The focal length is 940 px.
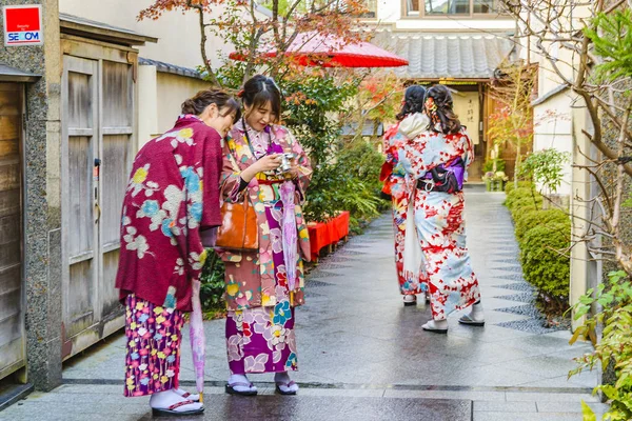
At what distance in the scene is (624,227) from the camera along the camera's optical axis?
5.76 meters

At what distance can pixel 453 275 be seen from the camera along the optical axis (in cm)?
800

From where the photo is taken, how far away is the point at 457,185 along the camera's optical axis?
7949 mm

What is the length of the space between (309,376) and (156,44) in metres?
4.18

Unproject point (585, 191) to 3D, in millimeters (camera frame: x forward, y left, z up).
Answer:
(7051, -2018, 146)

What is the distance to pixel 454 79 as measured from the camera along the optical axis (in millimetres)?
25141

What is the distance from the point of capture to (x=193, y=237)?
5.44m

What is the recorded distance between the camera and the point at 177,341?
5.61 m

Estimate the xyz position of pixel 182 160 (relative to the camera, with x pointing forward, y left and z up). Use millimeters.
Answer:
(5449, 772, 290)

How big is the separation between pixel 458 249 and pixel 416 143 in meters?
0.98

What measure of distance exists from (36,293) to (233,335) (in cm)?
129

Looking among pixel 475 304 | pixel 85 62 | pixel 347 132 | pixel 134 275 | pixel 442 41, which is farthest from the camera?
pixel 442 41

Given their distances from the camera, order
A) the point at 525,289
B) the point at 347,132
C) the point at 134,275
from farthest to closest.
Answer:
the point at 347,132
the point at 525,289
the point at 134,275

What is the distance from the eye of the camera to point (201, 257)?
550 centimetres

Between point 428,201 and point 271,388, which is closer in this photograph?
point 271,388

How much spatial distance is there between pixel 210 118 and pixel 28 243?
1.46 metres

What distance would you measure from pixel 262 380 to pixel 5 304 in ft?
5.87

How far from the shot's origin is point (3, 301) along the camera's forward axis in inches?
231

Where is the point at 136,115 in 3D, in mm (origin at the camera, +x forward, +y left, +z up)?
(7797, 1489, 791)

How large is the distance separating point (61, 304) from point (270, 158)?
6.01 ft

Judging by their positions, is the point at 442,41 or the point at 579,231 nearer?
the point at 579,231

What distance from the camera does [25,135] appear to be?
237 inches
